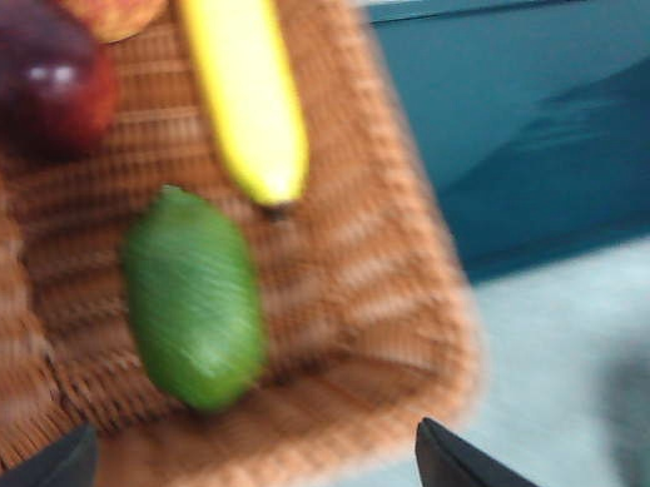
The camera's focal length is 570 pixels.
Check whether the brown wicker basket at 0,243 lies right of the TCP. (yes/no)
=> no
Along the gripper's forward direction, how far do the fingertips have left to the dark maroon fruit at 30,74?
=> Still 11.5 centimetres.
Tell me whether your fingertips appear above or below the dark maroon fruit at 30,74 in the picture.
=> The fingertips appear below the dark maroon fruit at 30,74 in the picture.
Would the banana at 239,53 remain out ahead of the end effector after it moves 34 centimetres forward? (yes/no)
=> no
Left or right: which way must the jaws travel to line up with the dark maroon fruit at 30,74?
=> I'm going with left.
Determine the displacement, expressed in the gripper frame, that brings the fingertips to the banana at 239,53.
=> You'd move 0.9 centimetres to the left, 8.5 centimetres up and 16.2 centimetres forward.
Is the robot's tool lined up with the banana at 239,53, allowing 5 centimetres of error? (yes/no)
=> no
